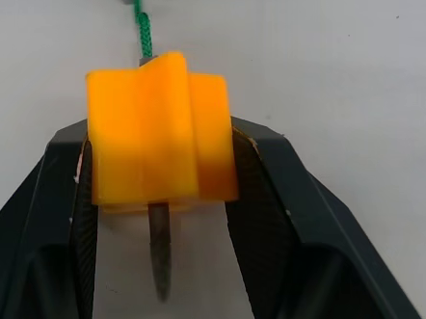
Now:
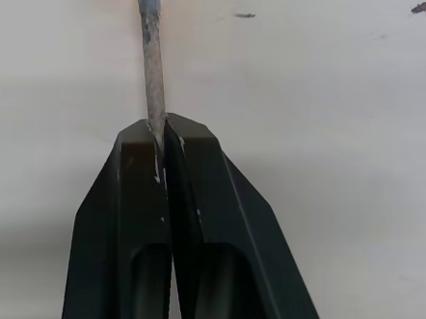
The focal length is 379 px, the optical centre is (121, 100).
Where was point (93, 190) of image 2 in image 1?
on the gripper
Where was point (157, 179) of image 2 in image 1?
on the gripper
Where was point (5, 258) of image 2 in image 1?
out of view
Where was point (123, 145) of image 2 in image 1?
on the gripper
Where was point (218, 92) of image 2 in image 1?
hidden
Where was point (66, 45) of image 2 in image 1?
hidden
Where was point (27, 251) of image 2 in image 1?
out of view
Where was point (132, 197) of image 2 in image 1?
on the gripper
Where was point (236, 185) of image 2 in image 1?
on the gripper
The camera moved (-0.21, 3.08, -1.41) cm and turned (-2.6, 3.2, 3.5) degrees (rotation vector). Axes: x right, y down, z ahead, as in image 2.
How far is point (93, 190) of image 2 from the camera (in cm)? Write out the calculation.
Same point in image 1: it moves with the camera, so can't triangulate
Depth ≈ 7.3 cm
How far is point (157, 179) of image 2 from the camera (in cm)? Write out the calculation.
Same point in image 1: it moves with the camera, so can't triangulate
Depth ≈ 6.8 cm
